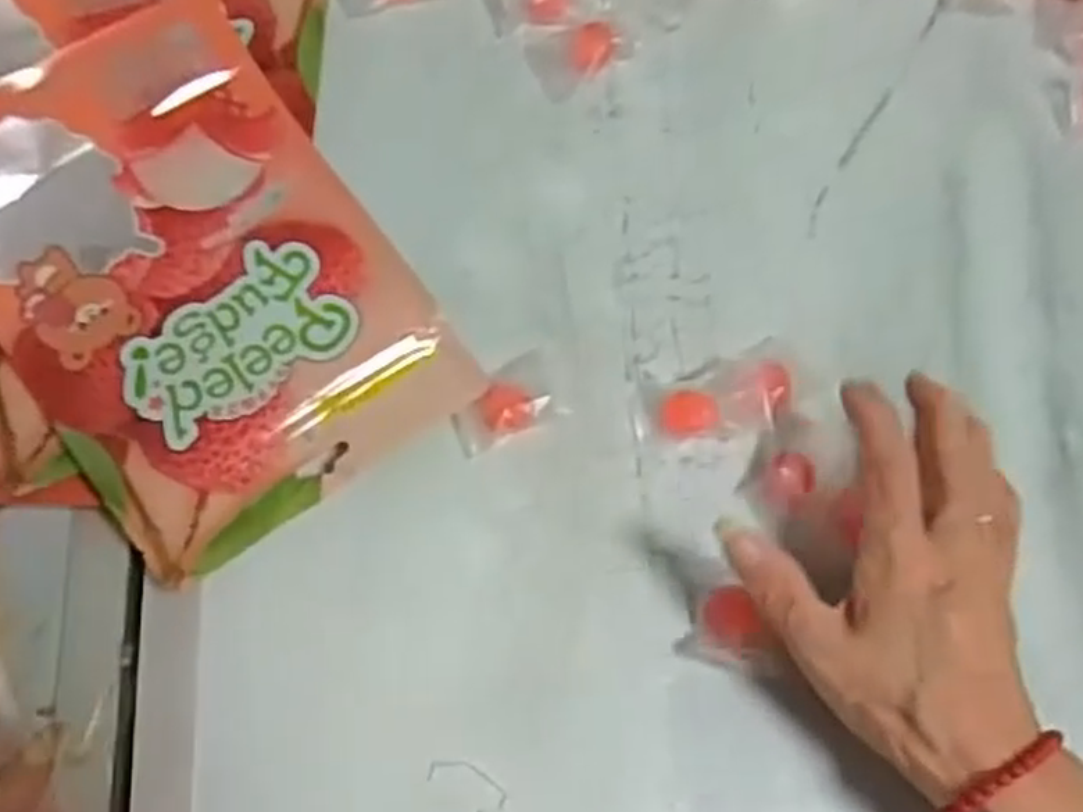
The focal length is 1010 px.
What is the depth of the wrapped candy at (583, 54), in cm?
46.9
